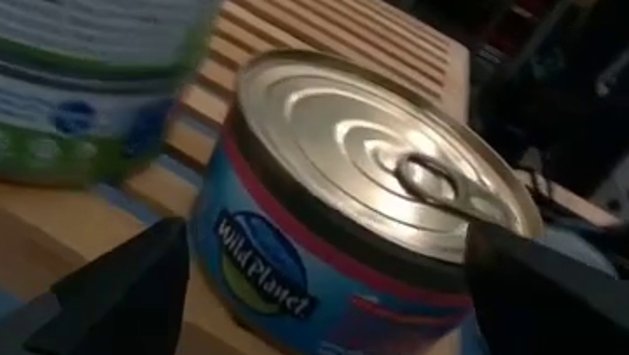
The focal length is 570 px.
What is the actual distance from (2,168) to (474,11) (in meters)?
3.28

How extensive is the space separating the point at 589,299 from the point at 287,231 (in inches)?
2.29

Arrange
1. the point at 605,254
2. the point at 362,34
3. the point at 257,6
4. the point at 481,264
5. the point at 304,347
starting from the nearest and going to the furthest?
the point at 481,264 → the point at 304,347 → the point at 257,6 → the point at 362,34 → the point at 605,254

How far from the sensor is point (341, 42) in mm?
339

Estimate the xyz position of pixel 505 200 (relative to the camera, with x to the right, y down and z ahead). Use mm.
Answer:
(48, 6, 145)

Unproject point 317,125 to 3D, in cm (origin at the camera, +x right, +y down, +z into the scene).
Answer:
(0.0, -1.2, 13.2)

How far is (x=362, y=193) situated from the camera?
120mm

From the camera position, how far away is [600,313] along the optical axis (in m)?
0.07

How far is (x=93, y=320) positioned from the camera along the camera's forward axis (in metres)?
0.07

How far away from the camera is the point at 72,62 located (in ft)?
0.38

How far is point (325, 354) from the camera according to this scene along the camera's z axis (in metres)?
0.13

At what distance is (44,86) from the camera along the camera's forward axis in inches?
4.56

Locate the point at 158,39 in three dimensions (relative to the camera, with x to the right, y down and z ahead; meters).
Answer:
(-0.034, -0.030, 0.121)

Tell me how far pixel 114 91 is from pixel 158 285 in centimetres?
5.6

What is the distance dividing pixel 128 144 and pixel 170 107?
0.048 feet

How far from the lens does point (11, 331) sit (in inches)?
2.51

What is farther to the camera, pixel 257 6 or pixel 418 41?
pixel 418 41

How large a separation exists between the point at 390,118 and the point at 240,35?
149mm

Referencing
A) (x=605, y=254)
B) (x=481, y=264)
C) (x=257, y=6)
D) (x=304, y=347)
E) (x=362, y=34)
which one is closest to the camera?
(x=481, y=264)

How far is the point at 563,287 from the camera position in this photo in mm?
81

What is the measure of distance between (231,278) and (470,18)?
3272 millimetres

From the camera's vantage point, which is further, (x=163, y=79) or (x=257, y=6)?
(x=257, y=6)

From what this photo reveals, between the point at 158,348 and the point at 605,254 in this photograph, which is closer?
the point at 158,348
